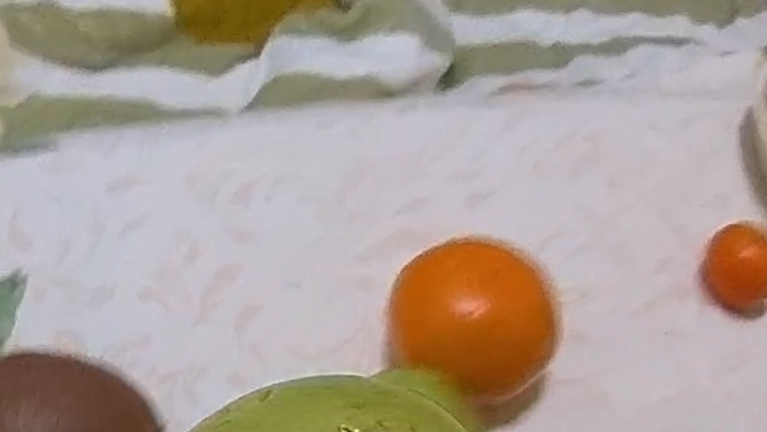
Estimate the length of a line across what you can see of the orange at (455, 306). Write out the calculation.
Real size ≈ 5.6 cm
Endpoints: (397, 280), (553, 351)
Size in pixels = sqrt((553 - 397)^2 + (351 - 280)^2) = 171 px
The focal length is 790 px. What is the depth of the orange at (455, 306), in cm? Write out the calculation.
Depth = focal length * real size / size in pixels = 790 * 5.6 / 171 = 25.9 cm
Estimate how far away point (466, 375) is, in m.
0.24
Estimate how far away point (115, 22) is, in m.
0.67
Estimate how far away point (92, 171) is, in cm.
33.0
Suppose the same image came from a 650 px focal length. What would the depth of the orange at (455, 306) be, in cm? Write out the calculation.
Depth = focal length * real size / size in pixels = 650 * 5.6 / 171 = 21.3 cm
